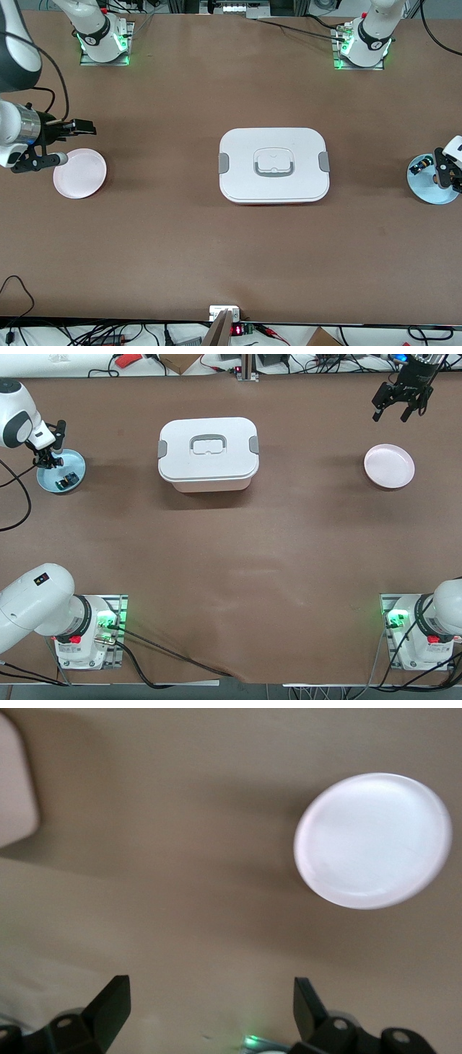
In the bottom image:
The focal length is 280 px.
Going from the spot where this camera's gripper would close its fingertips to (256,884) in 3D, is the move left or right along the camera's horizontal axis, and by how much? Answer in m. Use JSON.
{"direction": "right", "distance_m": 0.047}

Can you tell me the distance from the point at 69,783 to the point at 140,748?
139 millimetres

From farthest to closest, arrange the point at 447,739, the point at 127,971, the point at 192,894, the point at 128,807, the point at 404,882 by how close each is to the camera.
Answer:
the point at 127,971 → the point at 192,894 → the point at 128,807 → the point at 404,882 → the point at 447,739

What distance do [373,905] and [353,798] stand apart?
15.2 centimetres

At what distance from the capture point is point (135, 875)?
0.482 m

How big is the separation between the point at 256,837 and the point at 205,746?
14.2 cm

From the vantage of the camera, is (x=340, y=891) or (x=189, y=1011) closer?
(x=340, y=891)

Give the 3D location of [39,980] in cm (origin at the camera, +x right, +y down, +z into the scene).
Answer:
(-46.6, 23.8, 66.6)

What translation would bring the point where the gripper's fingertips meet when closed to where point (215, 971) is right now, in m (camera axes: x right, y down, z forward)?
(-0.022, 0.111, 0.366)

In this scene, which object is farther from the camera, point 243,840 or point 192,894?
point 192,894

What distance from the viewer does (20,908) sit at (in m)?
0.579

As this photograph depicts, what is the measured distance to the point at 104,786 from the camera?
42.8 centimetres

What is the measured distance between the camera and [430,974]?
43.7 centimetres

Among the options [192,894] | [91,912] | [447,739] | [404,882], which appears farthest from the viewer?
[91,912]

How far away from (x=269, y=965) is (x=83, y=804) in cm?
41.4

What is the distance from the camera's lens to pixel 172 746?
0.383 m

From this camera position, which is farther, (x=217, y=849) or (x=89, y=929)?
(x=89, y=929)

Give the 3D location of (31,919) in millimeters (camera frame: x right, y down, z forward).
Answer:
(-423, 77, 583)

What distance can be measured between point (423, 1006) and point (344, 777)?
0.400m

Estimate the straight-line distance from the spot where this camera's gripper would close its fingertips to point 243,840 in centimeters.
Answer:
28.2

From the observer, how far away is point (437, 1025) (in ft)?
1.547

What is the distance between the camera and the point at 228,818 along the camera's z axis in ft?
1.337

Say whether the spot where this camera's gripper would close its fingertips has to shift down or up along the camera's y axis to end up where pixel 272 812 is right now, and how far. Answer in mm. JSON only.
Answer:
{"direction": "up", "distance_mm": 158}

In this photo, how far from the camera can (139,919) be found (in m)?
0.519

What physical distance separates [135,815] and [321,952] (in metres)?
0.375

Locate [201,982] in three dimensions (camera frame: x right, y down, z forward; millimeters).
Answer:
(-61, 197, 549)

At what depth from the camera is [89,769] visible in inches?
16.64
